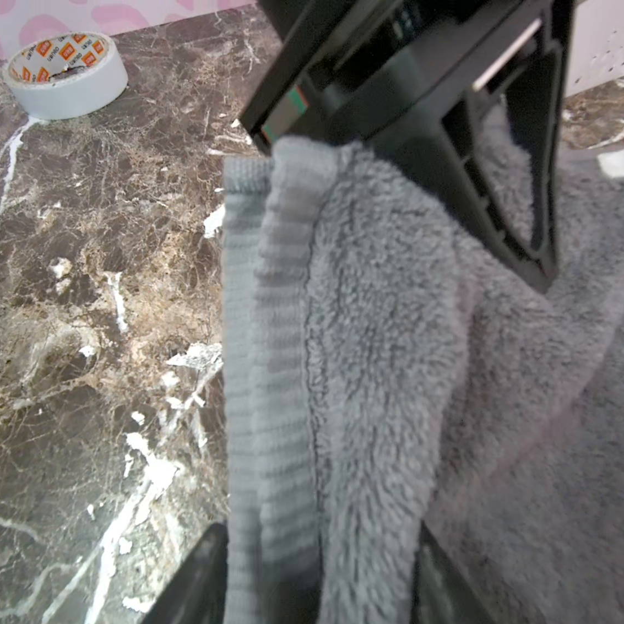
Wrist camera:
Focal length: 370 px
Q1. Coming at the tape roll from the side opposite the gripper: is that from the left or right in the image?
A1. left

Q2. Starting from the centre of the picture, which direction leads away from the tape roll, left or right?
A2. right

